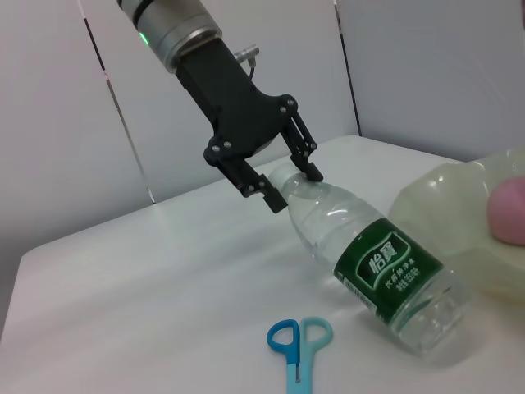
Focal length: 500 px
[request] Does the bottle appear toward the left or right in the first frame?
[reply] right
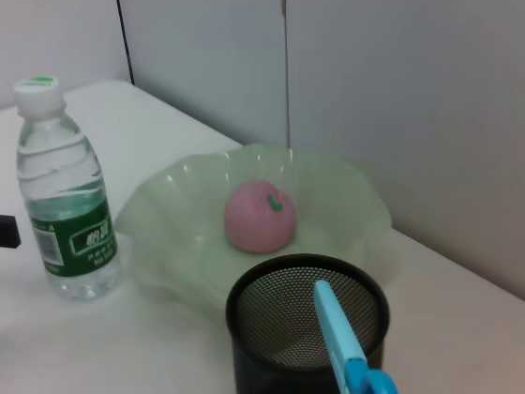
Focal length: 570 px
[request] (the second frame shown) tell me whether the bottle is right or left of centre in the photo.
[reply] left
